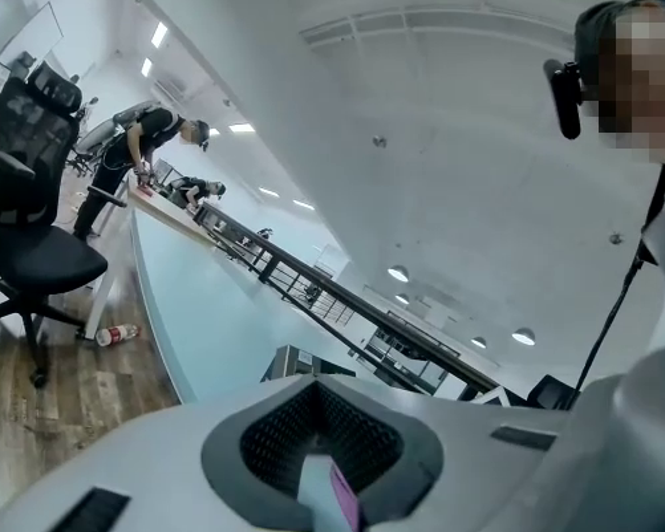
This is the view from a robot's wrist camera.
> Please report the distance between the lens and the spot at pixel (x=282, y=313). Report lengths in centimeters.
approx. 86.7cm
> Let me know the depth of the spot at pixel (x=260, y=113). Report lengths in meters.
approx. 2.108m
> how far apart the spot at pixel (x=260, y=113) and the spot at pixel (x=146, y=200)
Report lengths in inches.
approx. 74.6in
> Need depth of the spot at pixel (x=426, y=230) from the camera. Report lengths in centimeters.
approx. 410.5cm
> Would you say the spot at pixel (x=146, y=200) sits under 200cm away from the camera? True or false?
true
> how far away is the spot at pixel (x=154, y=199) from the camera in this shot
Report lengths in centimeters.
approx. 126.1cm
